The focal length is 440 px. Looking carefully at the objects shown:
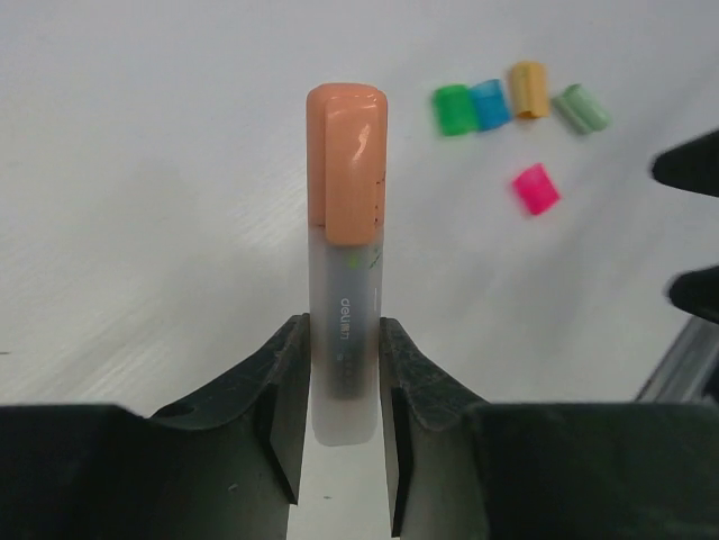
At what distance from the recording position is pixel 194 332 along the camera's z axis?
9.24 inches

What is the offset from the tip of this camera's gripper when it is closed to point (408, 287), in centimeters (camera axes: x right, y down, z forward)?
(3.5, -0.9, 13.1)

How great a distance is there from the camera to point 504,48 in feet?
1.075

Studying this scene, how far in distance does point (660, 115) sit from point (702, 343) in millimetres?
200

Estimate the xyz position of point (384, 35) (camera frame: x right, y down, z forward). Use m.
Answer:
(0.015, -0.161, 0.293)

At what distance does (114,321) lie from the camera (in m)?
0.222

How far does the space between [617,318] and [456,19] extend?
10.07 inches

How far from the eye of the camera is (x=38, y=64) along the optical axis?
22.2 centimetres

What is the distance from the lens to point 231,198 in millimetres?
248

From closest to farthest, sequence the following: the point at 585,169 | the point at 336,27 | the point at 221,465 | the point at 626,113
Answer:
the point at 221,465, the point at 336,27, the point at 585,169, the point at 626,113

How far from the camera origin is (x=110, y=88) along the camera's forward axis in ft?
0.762

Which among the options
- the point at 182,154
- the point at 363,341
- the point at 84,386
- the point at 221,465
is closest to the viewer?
the point at 221,465

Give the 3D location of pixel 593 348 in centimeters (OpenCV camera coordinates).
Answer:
(17.4, 5.4, 32.9)

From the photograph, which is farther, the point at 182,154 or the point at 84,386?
the point at 182,154

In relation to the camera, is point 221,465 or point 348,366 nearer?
point 221,465

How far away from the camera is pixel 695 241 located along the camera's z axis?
38.0 cm

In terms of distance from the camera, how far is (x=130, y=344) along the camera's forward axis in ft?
0.733

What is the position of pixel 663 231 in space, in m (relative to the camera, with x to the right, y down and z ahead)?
(0.254, -0.038, 0.367)

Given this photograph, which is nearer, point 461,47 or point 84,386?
point 84,386

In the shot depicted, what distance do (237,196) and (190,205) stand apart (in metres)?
0.026

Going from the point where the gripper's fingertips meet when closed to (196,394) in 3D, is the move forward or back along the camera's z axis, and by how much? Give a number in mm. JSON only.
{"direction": "back", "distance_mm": 66}

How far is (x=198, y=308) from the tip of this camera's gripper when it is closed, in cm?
12.0

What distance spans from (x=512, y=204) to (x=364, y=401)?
8.61 inches

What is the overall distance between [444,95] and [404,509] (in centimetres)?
27.7

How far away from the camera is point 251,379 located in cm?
9.0

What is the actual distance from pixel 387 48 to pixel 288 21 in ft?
0.219

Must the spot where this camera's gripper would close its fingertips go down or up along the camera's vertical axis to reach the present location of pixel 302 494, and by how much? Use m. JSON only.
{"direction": "down", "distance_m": 0.106}
